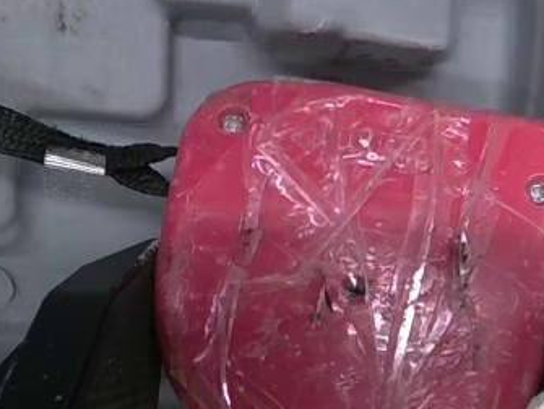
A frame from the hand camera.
- Is a red tape measure visible? Format: JSON
- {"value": true}
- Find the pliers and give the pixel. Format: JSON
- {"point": null}
